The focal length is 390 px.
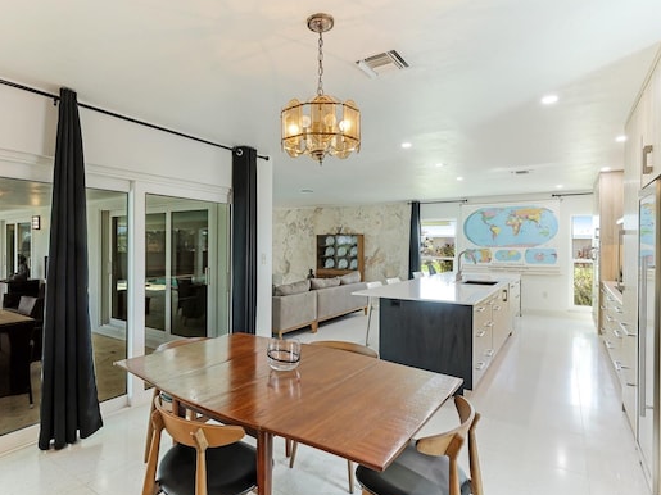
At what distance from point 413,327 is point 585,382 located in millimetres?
1860

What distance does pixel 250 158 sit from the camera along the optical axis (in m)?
4.19

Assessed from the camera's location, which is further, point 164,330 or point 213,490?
point 164,330

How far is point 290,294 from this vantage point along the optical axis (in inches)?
224

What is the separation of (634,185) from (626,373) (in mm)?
1418

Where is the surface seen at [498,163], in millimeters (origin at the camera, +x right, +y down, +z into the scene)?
(2118, -1067, 5183)

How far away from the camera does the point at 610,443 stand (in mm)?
2929

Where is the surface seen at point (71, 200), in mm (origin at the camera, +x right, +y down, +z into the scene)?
(-1789, -323, 2589)

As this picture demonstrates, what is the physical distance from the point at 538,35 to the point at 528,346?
451 centimetres

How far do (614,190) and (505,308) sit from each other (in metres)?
2.25

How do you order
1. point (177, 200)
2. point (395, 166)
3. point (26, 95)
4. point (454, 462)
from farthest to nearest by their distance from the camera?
point (395, 166)
point (177, 200)
point (26, 95)
point (454, 462)

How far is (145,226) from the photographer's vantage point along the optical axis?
3.39 m

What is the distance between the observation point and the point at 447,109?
318 cm

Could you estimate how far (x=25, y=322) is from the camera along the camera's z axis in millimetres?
2780

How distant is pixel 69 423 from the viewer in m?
2.59

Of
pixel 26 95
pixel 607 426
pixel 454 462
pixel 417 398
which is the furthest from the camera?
pixel 607 426

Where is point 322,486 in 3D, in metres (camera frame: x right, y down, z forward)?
(-0.05, 1.39, 2.27)

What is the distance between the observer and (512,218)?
843cm

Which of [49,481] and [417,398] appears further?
[49,481]

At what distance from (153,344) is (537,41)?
3.88 m

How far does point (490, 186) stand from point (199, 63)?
604 centimetres

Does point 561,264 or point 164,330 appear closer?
point 164,330

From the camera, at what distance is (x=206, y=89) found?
267cm
